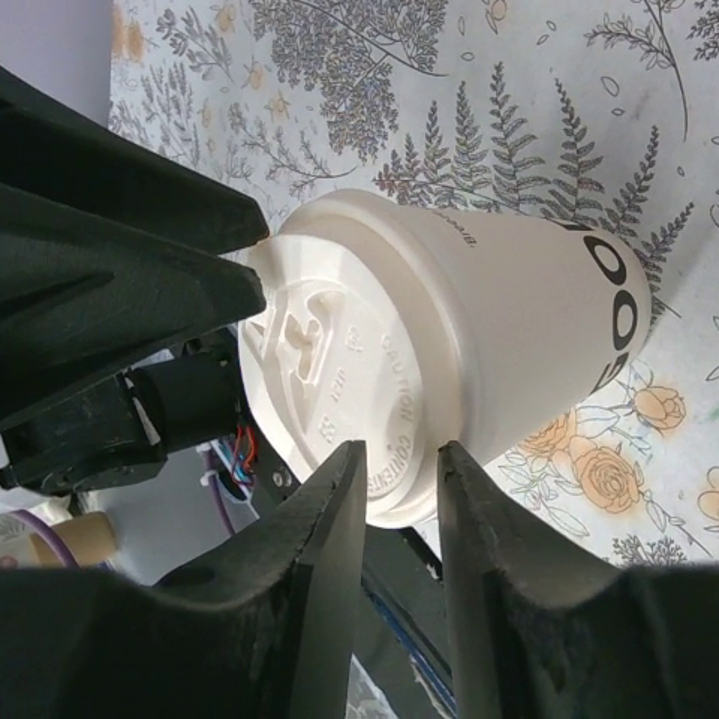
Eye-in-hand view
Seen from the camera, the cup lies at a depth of 14.6cm.
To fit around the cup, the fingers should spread 11.2cm.
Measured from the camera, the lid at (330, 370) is 16.8cm away.
